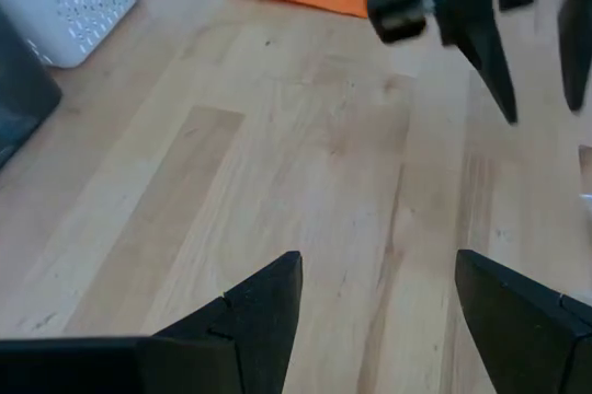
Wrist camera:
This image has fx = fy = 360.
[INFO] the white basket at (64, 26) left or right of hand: left
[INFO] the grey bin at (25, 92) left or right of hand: left
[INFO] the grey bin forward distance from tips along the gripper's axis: 19.3 centimetres
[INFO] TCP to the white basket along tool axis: 23.9 centimetres
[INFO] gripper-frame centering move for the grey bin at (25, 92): 26.2 centimetres left, then 4.1 centimetres up
